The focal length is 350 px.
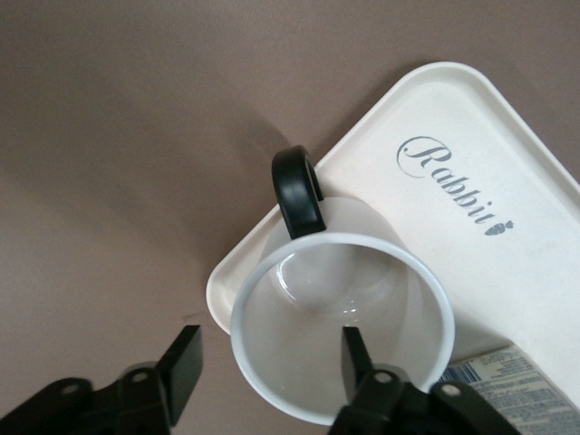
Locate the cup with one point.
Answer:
[308, 335]

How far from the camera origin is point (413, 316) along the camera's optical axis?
0.183 m

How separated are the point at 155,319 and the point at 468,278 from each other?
0.221 metres

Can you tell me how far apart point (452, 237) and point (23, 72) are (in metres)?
0.285

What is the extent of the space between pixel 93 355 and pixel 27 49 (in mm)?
215

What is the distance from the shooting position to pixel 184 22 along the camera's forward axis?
0.199 metres

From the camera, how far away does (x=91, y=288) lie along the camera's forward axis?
9.93 inches

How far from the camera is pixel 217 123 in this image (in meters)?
0.214

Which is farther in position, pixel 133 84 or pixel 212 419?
pixel 212 419

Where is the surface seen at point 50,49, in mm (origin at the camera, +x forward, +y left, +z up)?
(208, 145, 102)

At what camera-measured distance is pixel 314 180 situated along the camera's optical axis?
19.7cm

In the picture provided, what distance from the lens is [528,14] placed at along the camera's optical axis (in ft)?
0.618

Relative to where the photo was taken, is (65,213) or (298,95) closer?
(298,95)

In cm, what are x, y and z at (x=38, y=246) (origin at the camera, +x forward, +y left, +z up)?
(24.5, 17.9, -1.7)

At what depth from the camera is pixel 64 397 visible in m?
0.101

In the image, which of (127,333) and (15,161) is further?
(127,333)

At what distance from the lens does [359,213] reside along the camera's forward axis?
19.0cm

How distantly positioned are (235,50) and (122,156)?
9.7 centimetres
